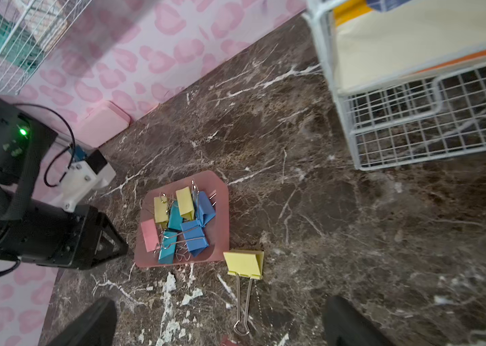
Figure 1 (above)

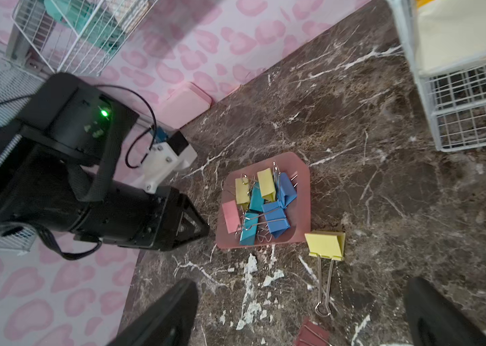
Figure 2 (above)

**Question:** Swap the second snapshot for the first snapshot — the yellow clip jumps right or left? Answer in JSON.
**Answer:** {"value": "left"}

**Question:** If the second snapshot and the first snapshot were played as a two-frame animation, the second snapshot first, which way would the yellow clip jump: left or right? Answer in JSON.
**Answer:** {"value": "left"}

